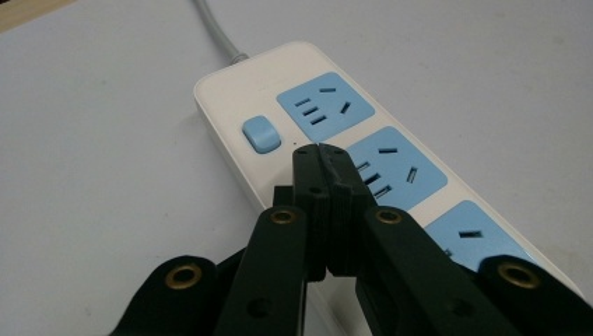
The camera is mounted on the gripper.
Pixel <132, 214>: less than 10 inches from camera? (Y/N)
Y
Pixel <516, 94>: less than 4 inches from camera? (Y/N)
N
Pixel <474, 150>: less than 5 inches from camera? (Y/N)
N
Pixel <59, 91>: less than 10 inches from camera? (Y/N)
Y
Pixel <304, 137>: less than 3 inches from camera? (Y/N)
N
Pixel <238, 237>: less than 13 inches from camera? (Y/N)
Y
